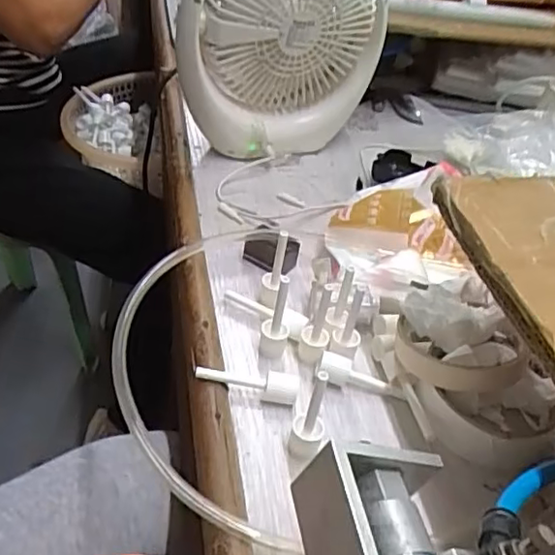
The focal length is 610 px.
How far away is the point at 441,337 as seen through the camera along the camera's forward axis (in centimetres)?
39.7

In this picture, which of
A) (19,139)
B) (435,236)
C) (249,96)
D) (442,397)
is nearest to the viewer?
(442,397)

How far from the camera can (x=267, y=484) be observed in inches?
13.56

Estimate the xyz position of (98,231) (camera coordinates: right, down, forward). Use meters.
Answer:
(-0.270, -0.070, 0.907)

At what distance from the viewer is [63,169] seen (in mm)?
874

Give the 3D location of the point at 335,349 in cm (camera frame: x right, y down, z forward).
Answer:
(3.9, 4.8, 40.9)

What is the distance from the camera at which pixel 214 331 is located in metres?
0.419

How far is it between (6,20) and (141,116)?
13.82 inches

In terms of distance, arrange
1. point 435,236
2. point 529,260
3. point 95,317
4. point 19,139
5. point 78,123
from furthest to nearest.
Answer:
point 95,317
point 78,123
point 19,139
point 435,236
point 529,260

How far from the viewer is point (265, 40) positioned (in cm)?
53.6

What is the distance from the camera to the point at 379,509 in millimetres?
257

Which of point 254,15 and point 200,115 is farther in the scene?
point 200,115

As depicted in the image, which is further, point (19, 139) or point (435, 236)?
point (19, 139)

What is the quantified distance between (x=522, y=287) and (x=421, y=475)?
10.0 cm

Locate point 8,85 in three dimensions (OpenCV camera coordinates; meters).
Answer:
(-0.372, -0.265, 0.819)

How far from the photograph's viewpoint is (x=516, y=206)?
35.3 cm

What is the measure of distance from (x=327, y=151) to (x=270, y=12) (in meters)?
0.170

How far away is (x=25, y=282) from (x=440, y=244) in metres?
1.149

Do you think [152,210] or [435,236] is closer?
[435,236]

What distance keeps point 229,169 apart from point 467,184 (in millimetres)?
275

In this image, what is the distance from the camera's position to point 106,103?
1.020 m

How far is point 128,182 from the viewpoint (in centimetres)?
91.6

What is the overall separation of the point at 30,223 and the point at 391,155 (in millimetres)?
559
